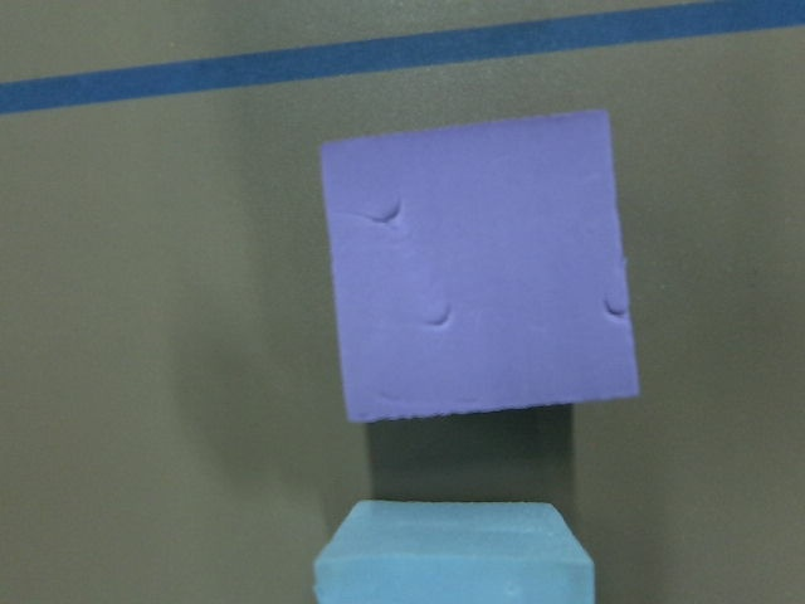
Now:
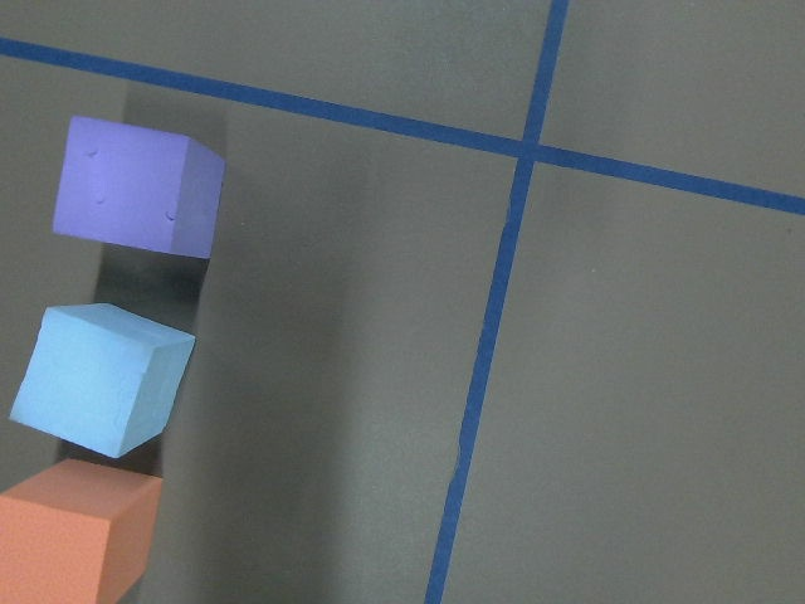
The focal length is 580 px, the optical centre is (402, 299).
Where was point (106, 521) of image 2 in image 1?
out of view
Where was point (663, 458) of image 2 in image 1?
out of view
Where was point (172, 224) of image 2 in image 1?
[625, 324]
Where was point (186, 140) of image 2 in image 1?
[604, 119]
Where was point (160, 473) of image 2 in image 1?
out of view
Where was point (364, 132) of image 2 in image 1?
[801, 40]
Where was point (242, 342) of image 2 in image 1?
[677, 507]
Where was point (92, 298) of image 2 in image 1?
[368, 498]
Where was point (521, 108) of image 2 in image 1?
out of view
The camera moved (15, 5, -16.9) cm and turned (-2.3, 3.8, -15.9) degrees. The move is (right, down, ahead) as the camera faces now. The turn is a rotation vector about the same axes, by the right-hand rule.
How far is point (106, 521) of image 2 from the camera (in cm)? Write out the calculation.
In image 1: out of view, so can't triangulate
Depth by eye ≈ 28.4 cm
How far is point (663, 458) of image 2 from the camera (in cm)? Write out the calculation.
In image 1: out of view, so can't triangulate
Depth by eye ≈ 35.5 cm
